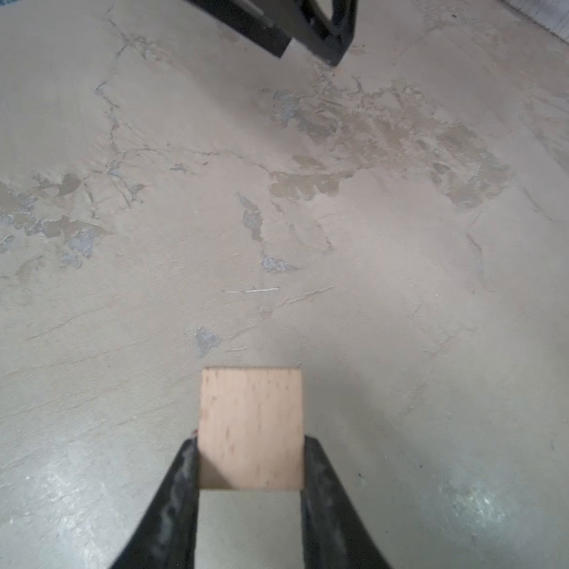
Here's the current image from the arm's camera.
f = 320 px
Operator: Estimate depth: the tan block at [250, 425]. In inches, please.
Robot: 3.5 in
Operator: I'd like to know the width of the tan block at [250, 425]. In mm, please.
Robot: 29 mm
